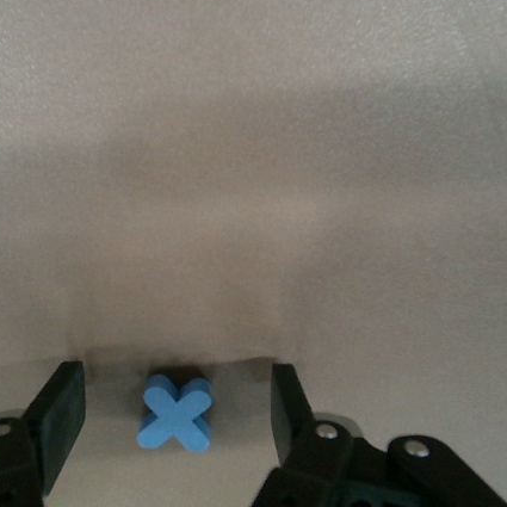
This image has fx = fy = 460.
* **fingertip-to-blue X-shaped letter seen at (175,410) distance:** 15 millimetres
